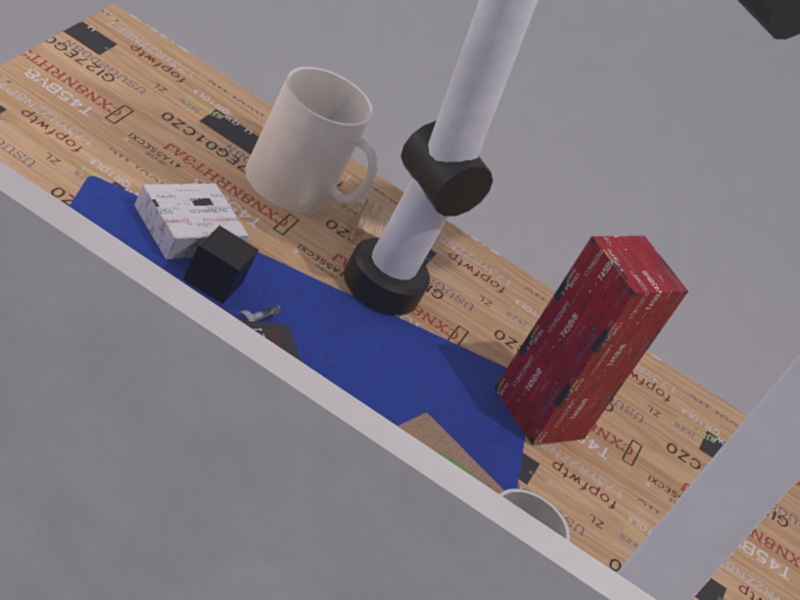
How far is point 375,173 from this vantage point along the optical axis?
1.612 metres

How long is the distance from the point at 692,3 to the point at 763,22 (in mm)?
3481

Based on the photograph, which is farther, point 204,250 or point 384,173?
point 384,173

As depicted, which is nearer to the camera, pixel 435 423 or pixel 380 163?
pixel 435 423

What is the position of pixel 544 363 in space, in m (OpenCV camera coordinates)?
(0.133, 0.058, 1.507)

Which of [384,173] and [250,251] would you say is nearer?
[250,251]

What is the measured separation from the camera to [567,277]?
4.850 ft

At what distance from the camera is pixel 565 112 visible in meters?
3.904

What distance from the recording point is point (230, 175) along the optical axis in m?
1.644

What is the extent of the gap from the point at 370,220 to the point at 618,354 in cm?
31.4

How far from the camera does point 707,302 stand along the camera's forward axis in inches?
138.88

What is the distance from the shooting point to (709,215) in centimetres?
382.4

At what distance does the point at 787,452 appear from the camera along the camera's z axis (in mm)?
1034

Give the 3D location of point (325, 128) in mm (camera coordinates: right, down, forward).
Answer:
(-72, -166, 1581)

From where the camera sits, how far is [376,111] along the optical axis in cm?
353.8

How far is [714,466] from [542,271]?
227.6 centimetres

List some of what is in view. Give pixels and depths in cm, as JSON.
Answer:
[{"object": "block", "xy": [370, 222], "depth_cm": 164.7}, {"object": "mug", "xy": [311, 142], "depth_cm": 159.1}]
